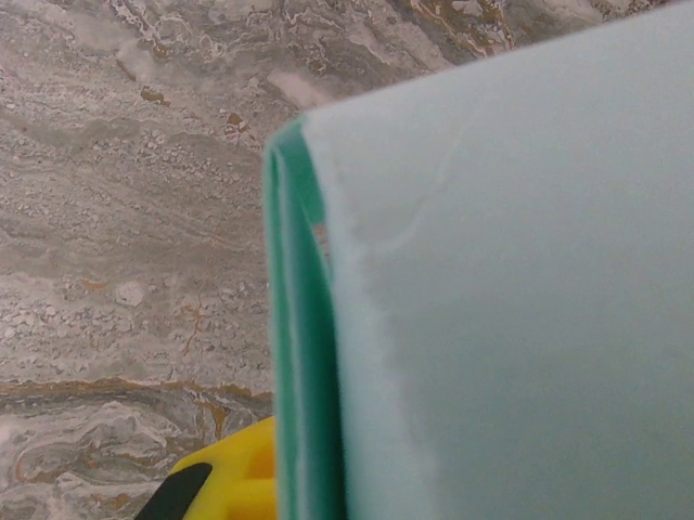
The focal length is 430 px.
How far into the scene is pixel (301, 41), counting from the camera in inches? 7.6 inches
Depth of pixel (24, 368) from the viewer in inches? 6.5 inches
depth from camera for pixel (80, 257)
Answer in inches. 6.7 inches
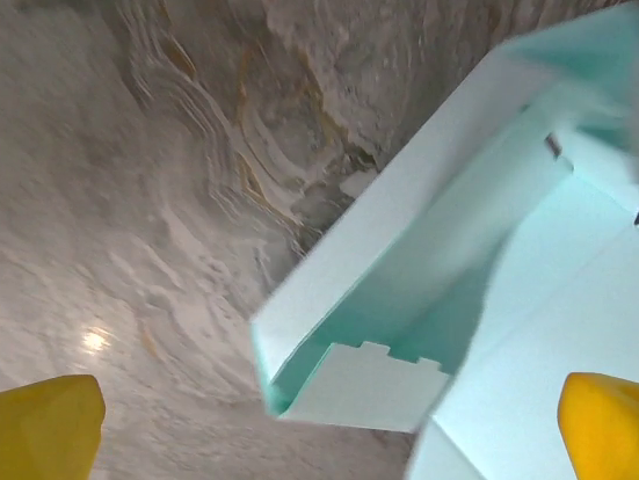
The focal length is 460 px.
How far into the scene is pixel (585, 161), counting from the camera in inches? 8.5 inches
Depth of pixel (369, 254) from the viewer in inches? 6.2 inches
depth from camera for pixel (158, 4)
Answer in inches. 5.3 inches
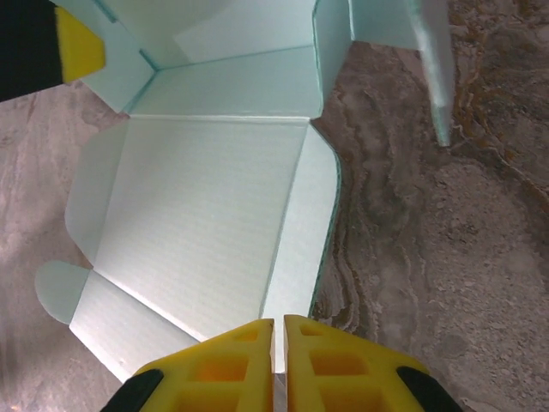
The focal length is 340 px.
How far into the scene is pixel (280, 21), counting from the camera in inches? 6.0 inches
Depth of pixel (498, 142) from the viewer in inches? 7.6 inches
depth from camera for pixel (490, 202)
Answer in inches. 7.3 inches
